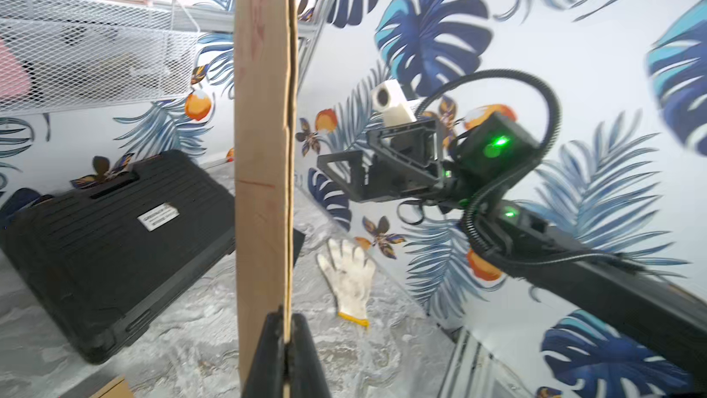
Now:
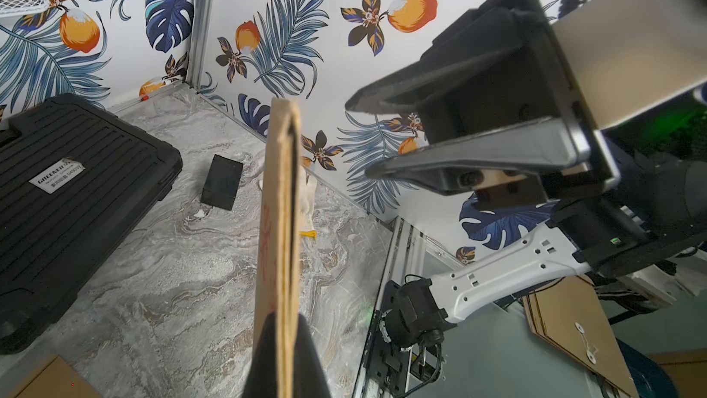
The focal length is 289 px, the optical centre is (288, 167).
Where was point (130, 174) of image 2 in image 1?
[211, 226]
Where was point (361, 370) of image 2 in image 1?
out of view
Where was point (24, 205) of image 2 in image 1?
[131, 237]
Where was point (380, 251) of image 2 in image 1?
[439, 364]
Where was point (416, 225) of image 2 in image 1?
[484, 343]
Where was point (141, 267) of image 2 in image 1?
[203, 314]
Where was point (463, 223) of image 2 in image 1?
[545, 356]
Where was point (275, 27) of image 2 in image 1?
[353, 117]
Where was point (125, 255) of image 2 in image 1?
[192, 299]
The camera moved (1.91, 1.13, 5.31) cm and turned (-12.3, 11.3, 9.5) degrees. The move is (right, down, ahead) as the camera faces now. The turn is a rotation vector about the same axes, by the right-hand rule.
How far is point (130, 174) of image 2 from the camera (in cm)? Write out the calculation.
Match in image 1: (211, 226)
Lens distortion: small
Without the rotation = (211, 226) rotated by (12.3, -11.3, -9.5) degrees = (155, 182)
Disparity in x = 155 - 130 = 25 px
Pixels from centre = 155 - 288 = -133 px
Depth = (focal length * move right - pixels from centre * move ahead) / disparity = (289 * 1.91 - (-133) * 5.31) / 25 = (551.99 - (-706.23)) / 25 = 1258.22 / 25 = 50.3 cm
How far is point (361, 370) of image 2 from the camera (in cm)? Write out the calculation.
Match in image 1: out of view, so can't triangulate
Estimated depth ~ 50.7 cm
